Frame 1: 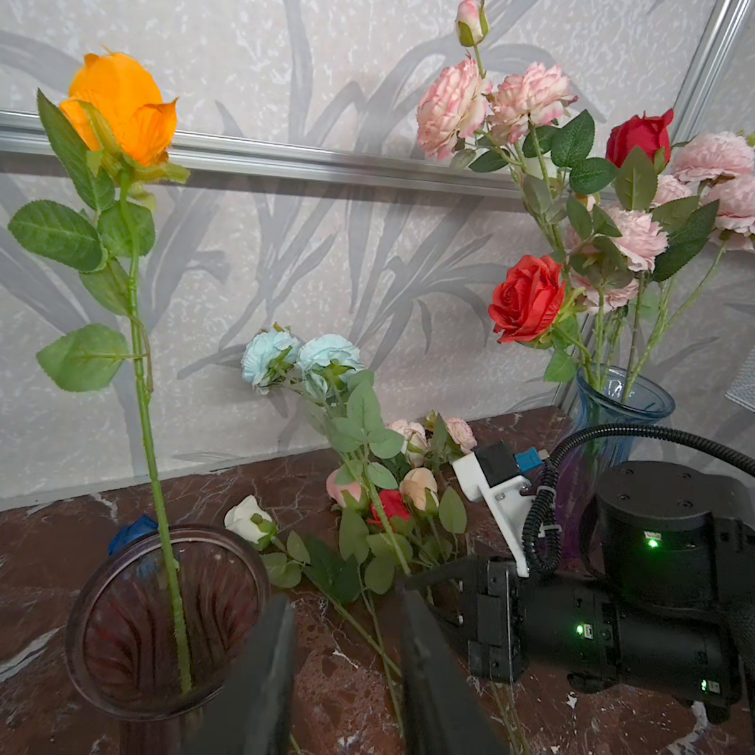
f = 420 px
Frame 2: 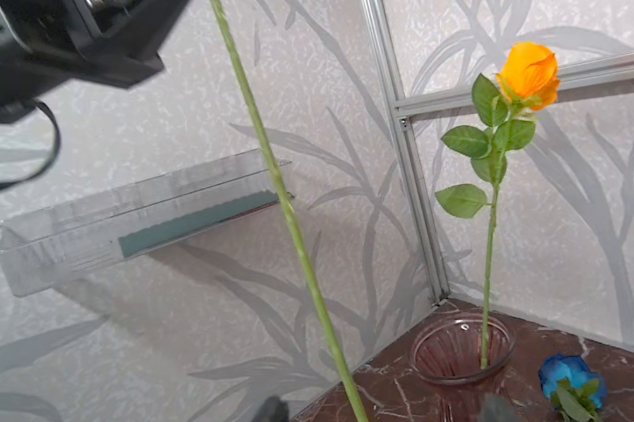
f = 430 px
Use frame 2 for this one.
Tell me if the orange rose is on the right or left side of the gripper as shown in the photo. Right
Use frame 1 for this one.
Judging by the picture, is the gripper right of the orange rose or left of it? Right
